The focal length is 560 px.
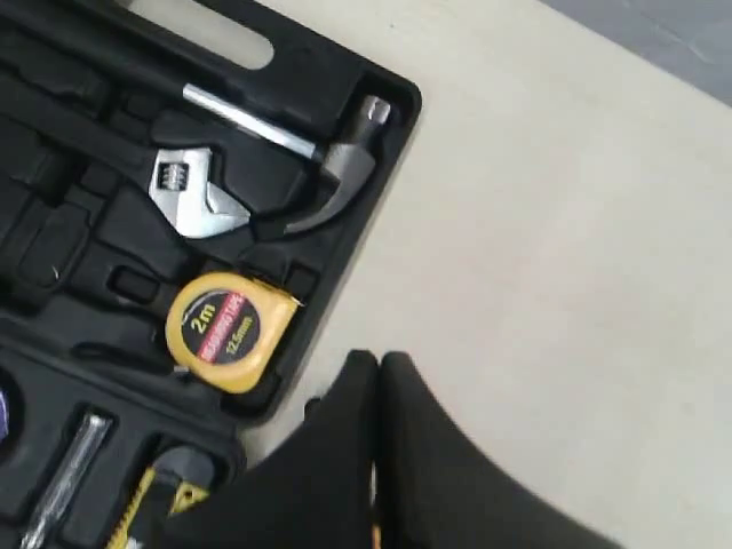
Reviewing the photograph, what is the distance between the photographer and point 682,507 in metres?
0.35

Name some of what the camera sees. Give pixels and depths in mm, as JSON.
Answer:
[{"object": "wrench", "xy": [188, 193], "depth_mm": 292}, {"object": "tape measure", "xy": [217, 329], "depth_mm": 281}, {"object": "hammer", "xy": [333, 159], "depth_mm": 305}]

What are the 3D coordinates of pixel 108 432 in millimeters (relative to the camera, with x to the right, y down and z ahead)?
(-125, 88, 277)

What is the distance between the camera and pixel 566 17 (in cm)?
35.0

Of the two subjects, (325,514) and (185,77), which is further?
(185,77)

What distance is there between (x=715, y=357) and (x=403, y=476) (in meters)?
0.35

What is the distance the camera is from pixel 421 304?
0.33 m

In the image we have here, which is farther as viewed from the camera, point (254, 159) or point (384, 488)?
point (254, 159)

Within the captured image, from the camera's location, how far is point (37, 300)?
0.28 metres

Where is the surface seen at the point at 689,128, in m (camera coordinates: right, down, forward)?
(0.203, -0.078, 0.357)

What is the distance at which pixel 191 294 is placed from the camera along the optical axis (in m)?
0.28

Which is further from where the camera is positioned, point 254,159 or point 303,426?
point 254,159

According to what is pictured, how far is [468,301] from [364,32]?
0.17 meters

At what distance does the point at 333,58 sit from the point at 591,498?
0.959ft

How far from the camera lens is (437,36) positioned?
0.34 metres

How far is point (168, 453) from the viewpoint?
0.946 feet

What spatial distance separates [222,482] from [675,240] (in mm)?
299

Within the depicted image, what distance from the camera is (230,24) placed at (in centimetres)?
31.7
